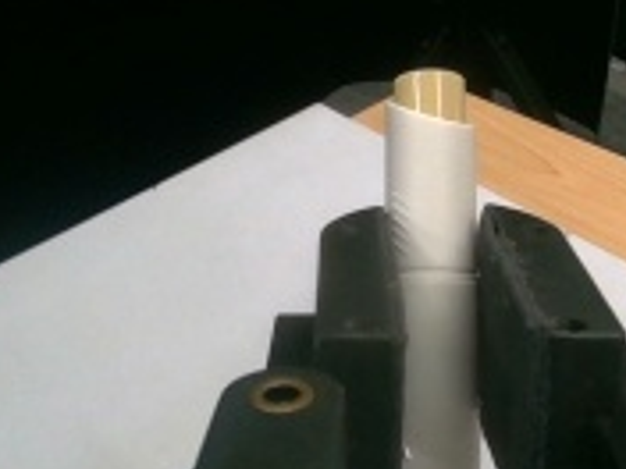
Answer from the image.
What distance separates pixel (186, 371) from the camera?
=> Estimated at 0.339 m.
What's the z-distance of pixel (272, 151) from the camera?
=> It's 0.472 m away.
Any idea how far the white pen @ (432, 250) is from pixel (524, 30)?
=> About 1.385 m apart.
